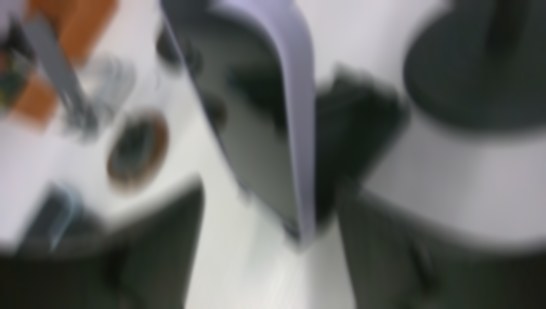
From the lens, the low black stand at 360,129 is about 8.2 inches away.
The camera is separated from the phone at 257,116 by 4.3 inches.
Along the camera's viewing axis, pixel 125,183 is 12.1 inches out.
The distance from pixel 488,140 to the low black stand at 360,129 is 3.1 inches.
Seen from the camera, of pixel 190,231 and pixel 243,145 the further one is pixel 243,145.
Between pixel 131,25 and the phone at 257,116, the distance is 18.3 inches.
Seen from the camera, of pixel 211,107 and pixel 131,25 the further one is pixel 131,25.
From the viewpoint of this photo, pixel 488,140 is 6.9 inches away.
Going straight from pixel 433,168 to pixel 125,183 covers 11.7 inches.
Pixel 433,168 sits 7.3 inches from the camera.
